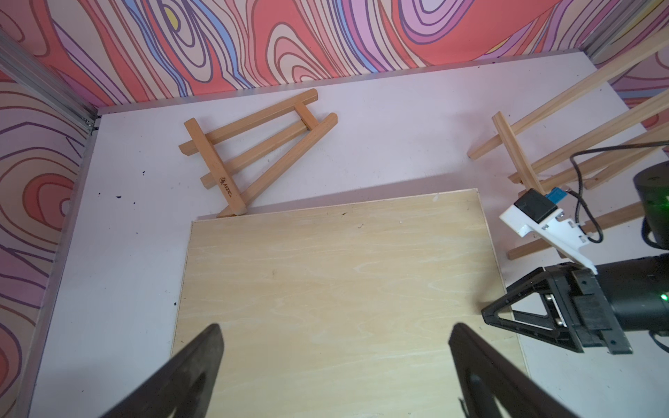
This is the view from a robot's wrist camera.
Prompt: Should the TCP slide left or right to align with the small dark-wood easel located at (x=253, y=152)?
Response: Should be left.

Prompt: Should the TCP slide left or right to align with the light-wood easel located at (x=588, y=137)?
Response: Should be right.

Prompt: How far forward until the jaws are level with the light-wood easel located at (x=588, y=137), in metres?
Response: 0.242 metres more.

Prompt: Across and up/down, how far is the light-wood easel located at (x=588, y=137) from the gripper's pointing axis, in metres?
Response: Move the gripper 0.326 metres right and 0.026 metres up.

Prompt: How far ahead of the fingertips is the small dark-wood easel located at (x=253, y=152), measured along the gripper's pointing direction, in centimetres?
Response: Approx. 37.1 centimetres.

